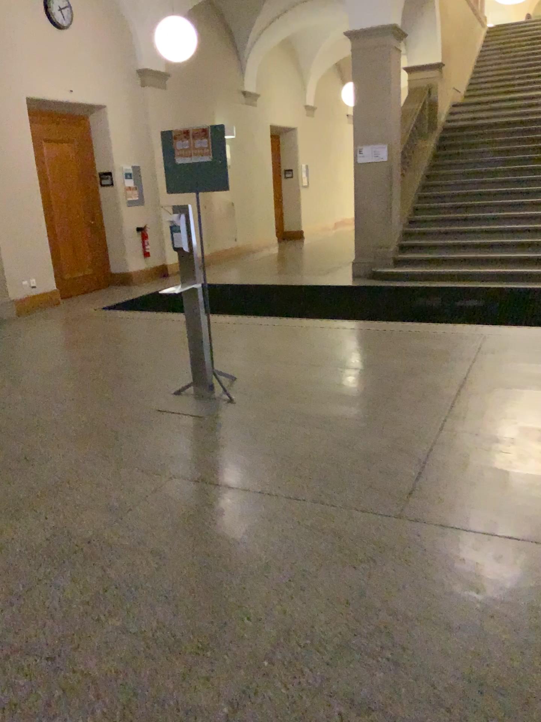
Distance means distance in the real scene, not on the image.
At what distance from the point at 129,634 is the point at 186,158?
2.91 m

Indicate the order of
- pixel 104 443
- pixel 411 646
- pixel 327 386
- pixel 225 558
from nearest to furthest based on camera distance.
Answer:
1. pixel 411 646
2. pixel 225 558
3. pixel 104 443
4. pixel 327 386

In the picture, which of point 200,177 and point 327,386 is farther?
point 327,386

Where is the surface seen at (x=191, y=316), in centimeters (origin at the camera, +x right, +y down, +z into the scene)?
(-53, -25, 405)

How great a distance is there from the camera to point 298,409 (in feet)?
12.8

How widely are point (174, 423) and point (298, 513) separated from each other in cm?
136

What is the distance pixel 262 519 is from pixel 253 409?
4.36ft

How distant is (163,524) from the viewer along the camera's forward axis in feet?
8.77

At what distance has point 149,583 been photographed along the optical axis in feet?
7.48

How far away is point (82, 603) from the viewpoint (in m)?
2.19

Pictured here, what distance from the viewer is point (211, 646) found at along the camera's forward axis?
195 cm

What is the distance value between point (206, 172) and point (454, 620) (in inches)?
119

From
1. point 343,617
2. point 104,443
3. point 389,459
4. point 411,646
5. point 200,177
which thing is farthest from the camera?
point 200,177

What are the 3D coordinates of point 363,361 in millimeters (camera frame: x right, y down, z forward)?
(756, 64, 4785)

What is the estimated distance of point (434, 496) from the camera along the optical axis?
2.75 metres

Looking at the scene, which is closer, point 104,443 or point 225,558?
point 225,558

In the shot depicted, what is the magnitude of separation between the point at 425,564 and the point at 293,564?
51 cm

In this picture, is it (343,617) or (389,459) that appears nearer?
(343,617)

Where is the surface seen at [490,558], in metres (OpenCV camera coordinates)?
(0.85, 0.79, 2.29)

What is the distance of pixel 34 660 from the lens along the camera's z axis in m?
1.94

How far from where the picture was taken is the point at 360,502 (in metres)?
2.75

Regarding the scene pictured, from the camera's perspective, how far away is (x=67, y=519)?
2770 mm

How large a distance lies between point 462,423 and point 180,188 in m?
2.34
